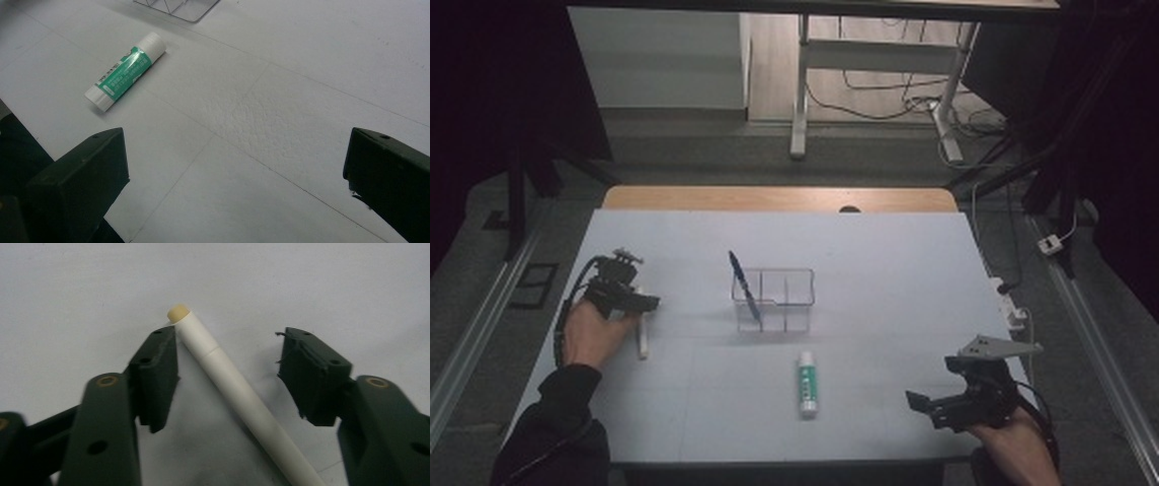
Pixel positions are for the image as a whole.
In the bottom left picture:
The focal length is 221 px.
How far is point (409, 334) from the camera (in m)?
0.115
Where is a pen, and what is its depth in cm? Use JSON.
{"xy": [238, 390], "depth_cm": 10.3}
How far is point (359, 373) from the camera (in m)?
0.112
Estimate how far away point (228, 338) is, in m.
0.114
